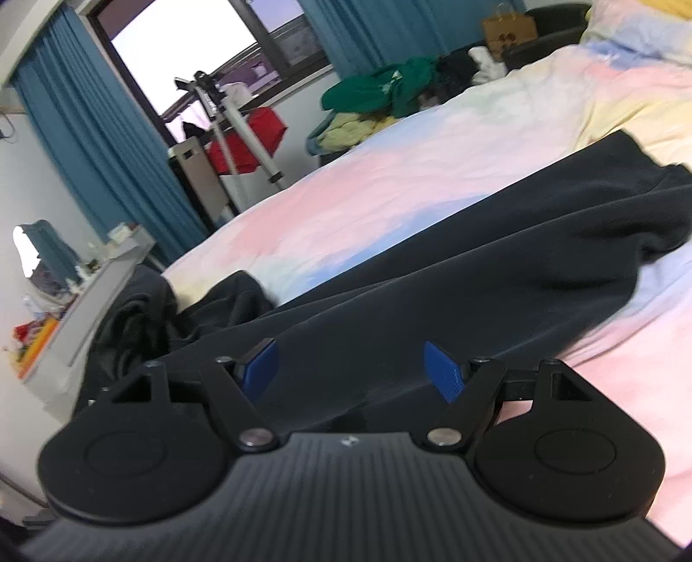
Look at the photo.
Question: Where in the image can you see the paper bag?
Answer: (507, 26)

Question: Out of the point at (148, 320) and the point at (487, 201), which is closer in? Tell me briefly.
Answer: The closer one is the point at (487, 201).

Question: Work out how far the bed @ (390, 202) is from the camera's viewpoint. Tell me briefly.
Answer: I'd say 428 millimeters.

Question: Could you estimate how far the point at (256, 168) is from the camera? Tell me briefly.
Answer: The camera is 1459 millimeters from the point at (256, 168).

